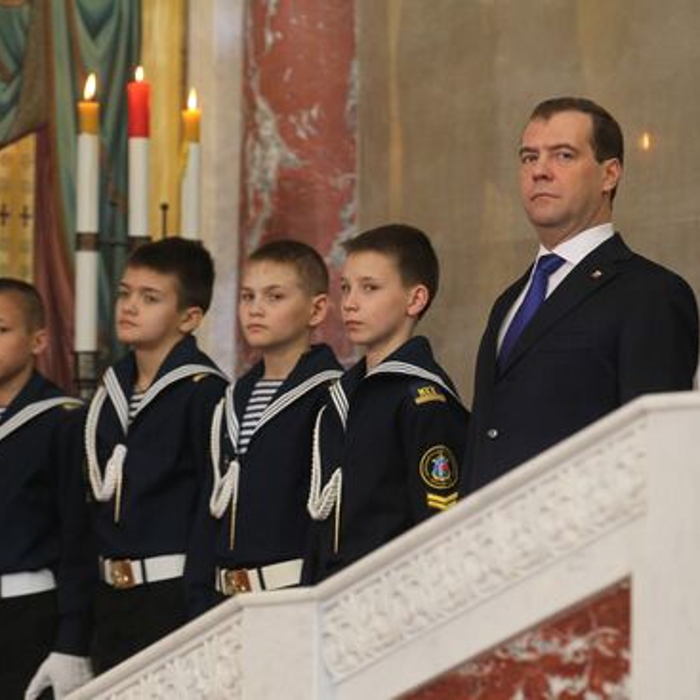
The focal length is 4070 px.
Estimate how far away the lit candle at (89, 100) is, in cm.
1310.4
